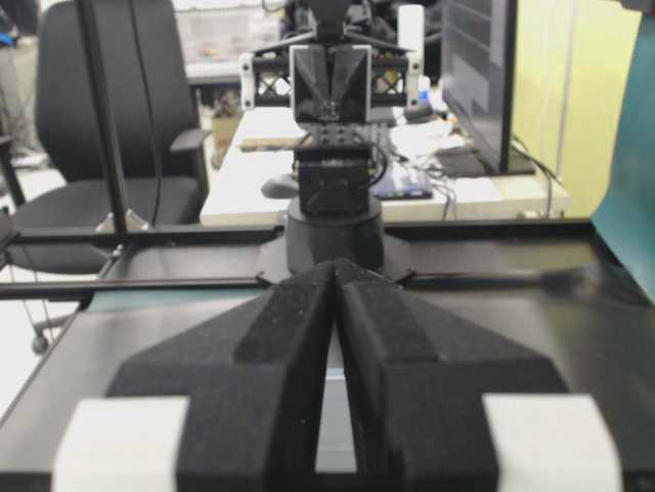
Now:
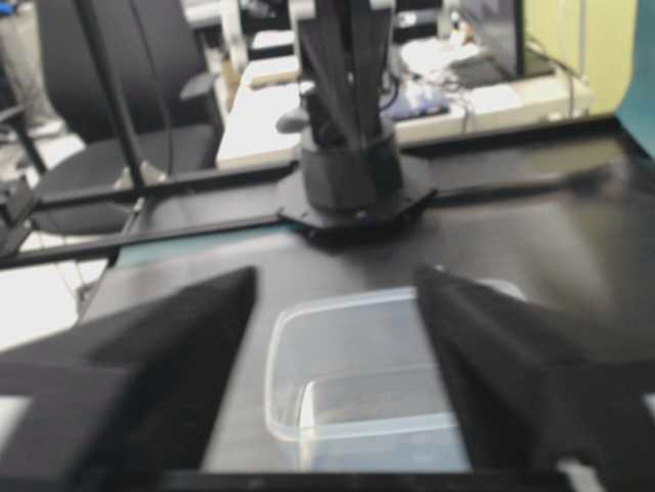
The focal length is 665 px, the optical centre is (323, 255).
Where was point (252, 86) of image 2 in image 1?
[242, 148]
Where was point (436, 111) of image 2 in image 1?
[419, 195]
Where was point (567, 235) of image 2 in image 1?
[537, 331]
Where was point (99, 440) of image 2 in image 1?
on the gripper
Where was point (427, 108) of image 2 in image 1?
[411, 191]
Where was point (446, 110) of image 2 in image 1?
[429, 195]
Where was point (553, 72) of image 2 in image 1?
[534, 172]
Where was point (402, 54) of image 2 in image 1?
[391, 136]
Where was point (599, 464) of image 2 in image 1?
on the gripper
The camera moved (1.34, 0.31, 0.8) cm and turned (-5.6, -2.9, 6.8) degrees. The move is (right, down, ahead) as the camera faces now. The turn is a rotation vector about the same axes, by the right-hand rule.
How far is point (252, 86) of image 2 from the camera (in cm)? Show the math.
In image 1: (242, 148)
Lens distortion: small
Corrected for the turn = (242, 148) rotated by (5.6, 2.9, -6.8) degrees = (259, 90)
Disparity in x = 259 - 252 = 7 px, too small to triangulate
Estimated depth ≈ 137.8 cm
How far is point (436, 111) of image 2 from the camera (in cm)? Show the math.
In image 1: (419, 195)
Lens distortion: small
Corrected for the turn = (419, 195) rotated by (5.6, 2.9, -6.8) degrees = (443, 115)
Disparity in x = 443 - 436 = 7 px, too small to triangulate
Estimated depth ≈ 111.0 cm
